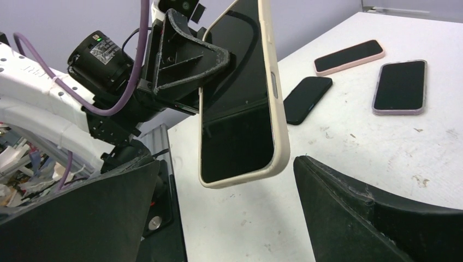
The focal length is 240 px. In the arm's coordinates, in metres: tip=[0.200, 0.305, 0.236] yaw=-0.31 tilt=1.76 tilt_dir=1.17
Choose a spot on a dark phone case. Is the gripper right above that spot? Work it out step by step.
Dark phone case: at (306, 95)
Spot straight below the gripper: (227, 163)
Offset right in the picture ≈ 0.088 m
Offset up in the picture ≈ 0.361 m
Picture right, in the arm's axes = (cos(yaw), sin(yaw)) = (cos(-0.31), sin(-0.31)) = (0.952, -0.305)
Picture up, in the arm's axes = (-sin(yaw), cos(yaw)) = (0.305, 0.952)
Move = offset right × picture right + offset up × picture up = 0.088 × (0.952, -0.305) + 0.361 × (0.305, 0.952) = (0.194, 0.317) m
Target = tip + move = (0.200, 0.305) + (0.194, 0.317) = (0.394, 0.622) m
Length of the move = √(0.194² + 0.317²) = 0.372 m
Lined up (within 0.02 m)? 0.372 ≥ 0.02, so no
